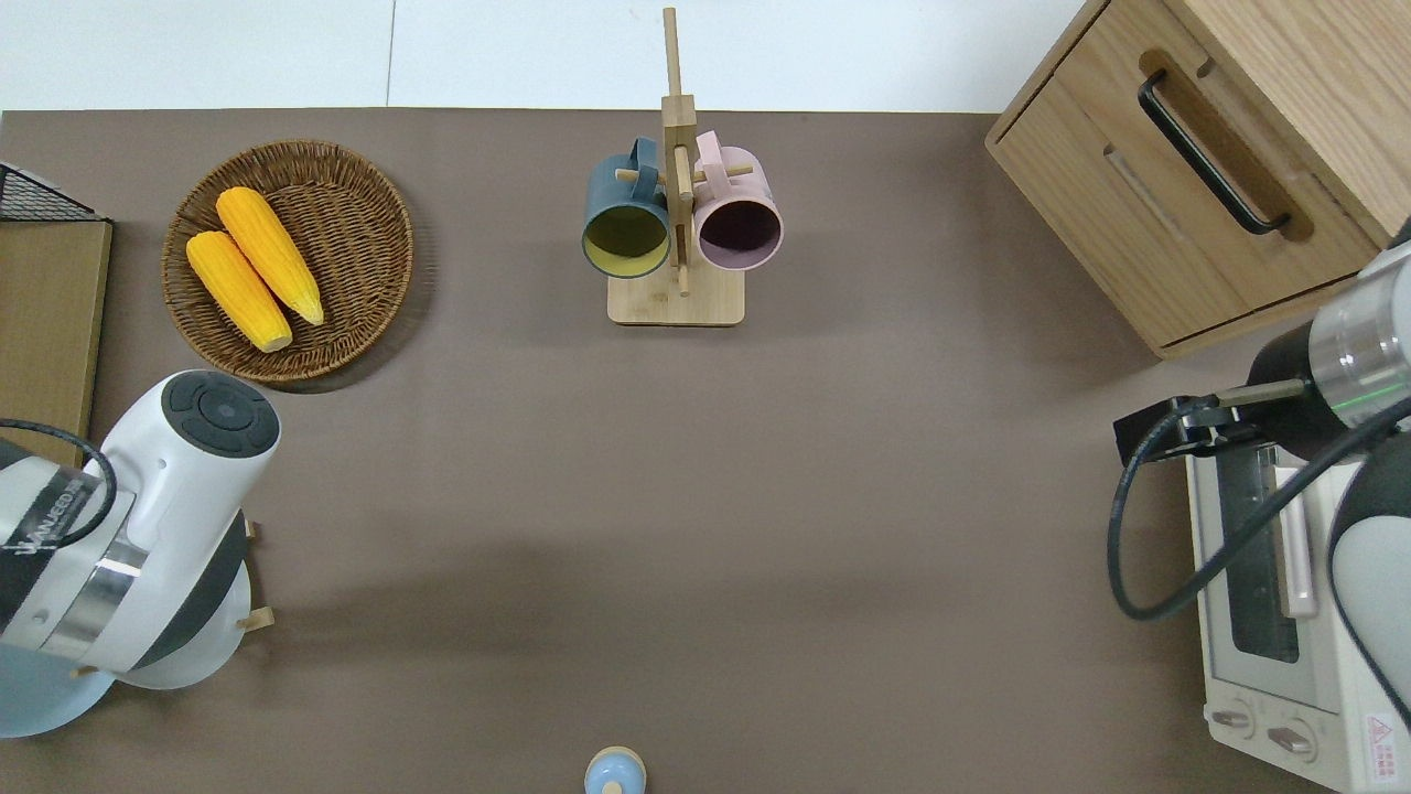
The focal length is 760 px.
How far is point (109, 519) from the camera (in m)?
0.417
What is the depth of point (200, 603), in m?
0.444
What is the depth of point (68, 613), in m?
0.399
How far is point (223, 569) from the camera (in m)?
0.461
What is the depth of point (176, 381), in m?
0.447
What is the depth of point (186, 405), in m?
0.441
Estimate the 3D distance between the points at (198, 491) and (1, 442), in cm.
9.7
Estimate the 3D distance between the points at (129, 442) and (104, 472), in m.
0.043
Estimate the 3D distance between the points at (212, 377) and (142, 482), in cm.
7.3
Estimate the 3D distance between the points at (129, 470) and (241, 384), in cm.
7.6
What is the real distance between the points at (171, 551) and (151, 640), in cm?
4.9
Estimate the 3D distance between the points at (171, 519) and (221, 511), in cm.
3.9
